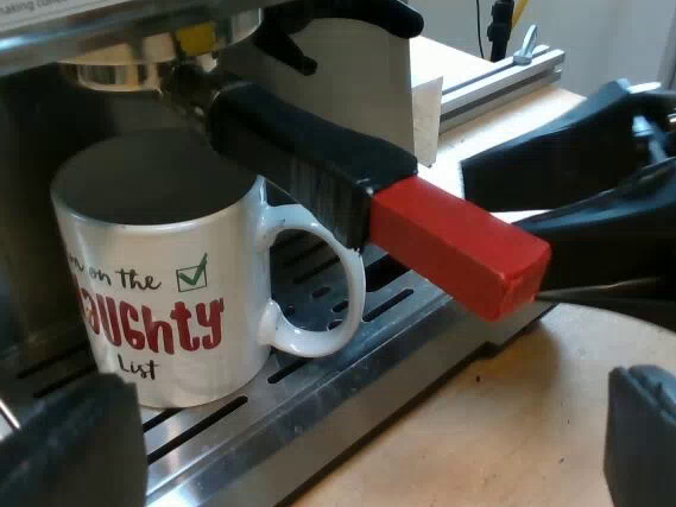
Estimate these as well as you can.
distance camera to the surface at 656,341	43.0 centimeters
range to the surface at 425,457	36.1 centimeters
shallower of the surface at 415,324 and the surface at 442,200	The surface at 442,200
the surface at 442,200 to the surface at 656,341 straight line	29.6 centimeters
